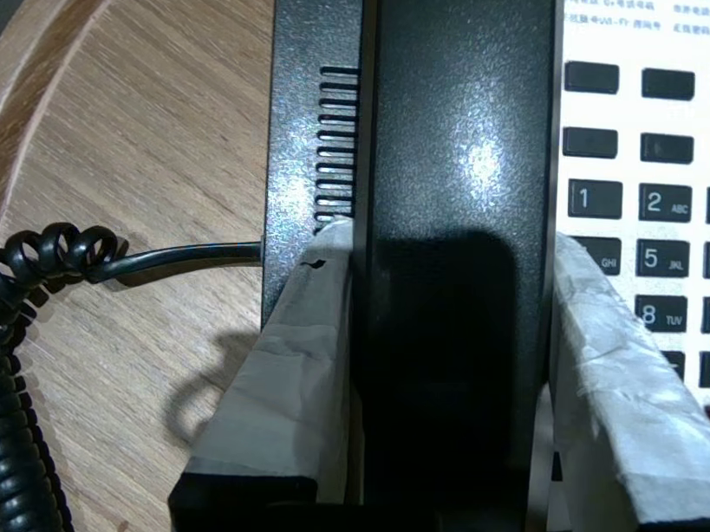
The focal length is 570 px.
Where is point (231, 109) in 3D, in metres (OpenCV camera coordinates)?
(-0.041, -0.052, 0.191)

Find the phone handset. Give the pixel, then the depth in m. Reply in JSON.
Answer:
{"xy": [459, 168], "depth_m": 0.110}

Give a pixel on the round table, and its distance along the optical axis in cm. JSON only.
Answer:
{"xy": [122, 107], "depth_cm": 19.0}

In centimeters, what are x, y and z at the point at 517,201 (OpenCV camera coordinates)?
(3.2, -1.3, 10.9)

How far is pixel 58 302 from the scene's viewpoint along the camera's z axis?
0.579ft

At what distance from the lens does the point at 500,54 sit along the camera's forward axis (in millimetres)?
111

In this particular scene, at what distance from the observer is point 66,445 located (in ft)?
0.56

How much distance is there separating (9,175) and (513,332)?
0.16m

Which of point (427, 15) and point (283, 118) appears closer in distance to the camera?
point (427, 15)

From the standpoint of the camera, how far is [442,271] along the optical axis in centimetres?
11.0

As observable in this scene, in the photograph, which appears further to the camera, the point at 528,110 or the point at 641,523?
the point at 528,110

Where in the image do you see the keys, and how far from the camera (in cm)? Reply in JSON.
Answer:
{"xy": [667, 204], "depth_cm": 14.7}

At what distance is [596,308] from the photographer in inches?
3.99

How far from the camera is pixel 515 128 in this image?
4.33 inches

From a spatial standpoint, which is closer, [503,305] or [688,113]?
[503,305]

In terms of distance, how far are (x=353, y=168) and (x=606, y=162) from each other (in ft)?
0.23

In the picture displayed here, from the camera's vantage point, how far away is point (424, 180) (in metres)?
0.11

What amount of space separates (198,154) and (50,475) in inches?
4.24

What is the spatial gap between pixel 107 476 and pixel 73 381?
0.03 m

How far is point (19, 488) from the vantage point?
6.18 inches
